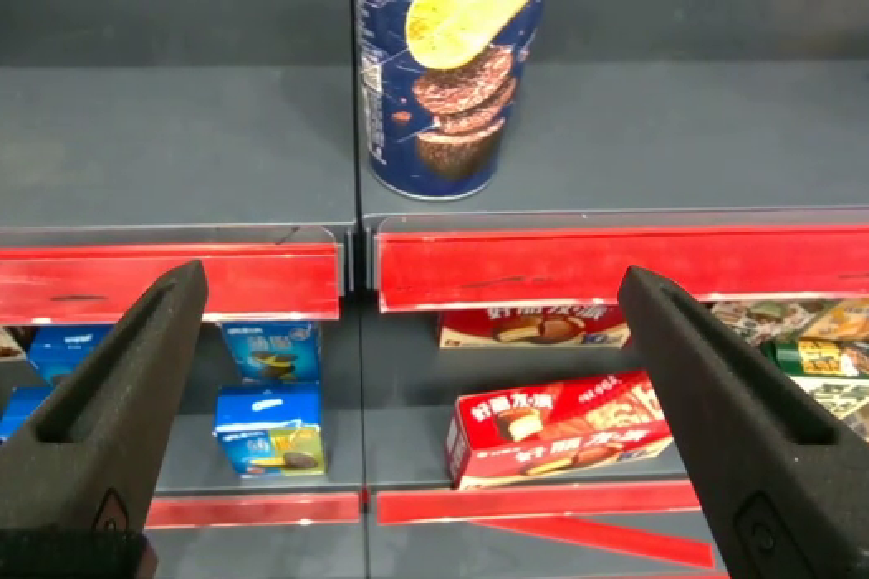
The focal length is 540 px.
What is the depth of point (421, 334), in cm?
65.0
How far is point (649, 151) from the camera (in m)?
0.285
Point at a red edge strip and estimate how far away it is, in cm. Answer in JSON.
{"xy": [335, 507], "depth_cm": 54.9}
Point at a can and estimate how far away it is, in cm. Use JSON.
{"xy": [441, 47], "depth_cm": 20.8}
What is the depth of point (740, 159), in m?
0.283
